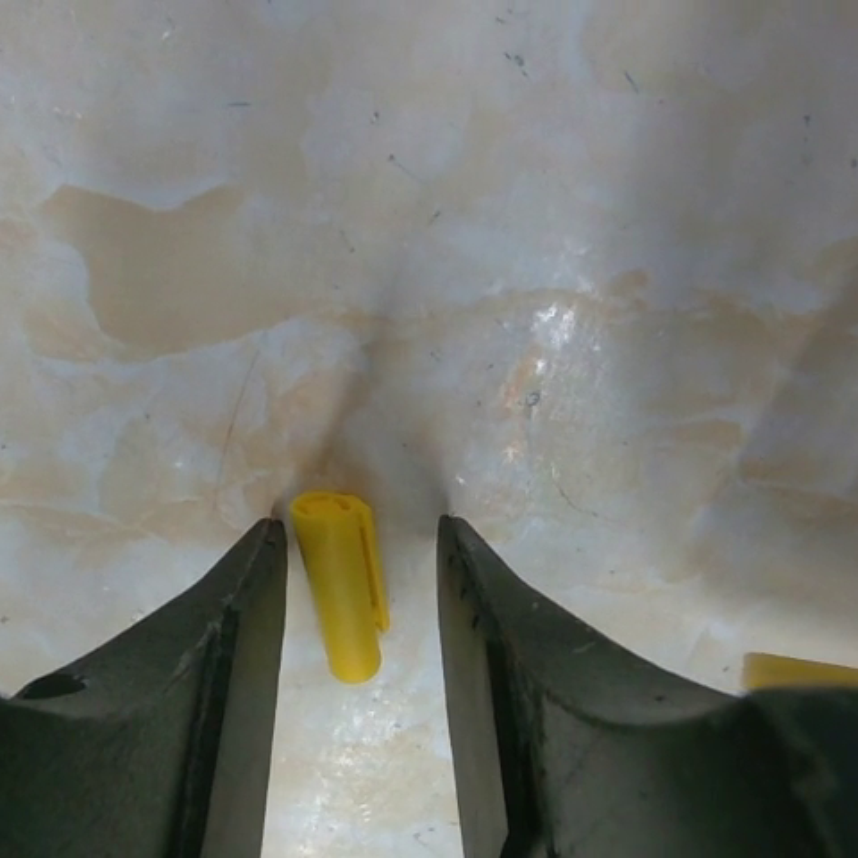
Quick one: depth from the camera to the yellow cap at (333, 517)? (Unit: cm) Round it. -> 14 cm
